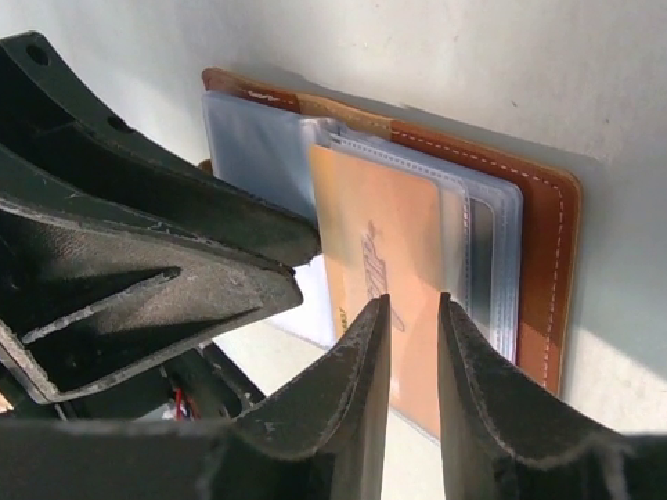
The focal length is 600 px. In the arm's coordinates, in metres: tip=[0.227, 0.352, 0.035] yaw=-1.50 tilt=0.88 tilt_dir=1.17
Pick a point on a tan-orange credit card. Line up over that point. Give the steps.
Tan-orange credit card: at (378, 205)
Spot straight below the gripper: (451, 289)
Offset right in the picture: about -0.028 m
Offset up in the picture: about 0.015 m
Picture right, in the arm's axes = (cos(yaw), sin(yaw)) = (cos(-1.50), sin(-1.50)) = (0.071, -0.997)
Picture up, in the arm's axes = (-sin(yaw), cos(yaw)) = (0.997, 0.071)
Move = offset right * picture right + offset up * picture up = -0.028 * (0.071, -0.997) + 0.015 * (0.997, 0.071) = (0.013, 0.029) m
New position = tip + move = (0.227, 0.352) + (0.013, 0.029) = (0.240, 0.381) m
Distance to move = sqrt(0.013^2 + 0.029^2) = 0.032 m
Already lined up (within 0.02 m)? 0.032 >= 0.02, so no
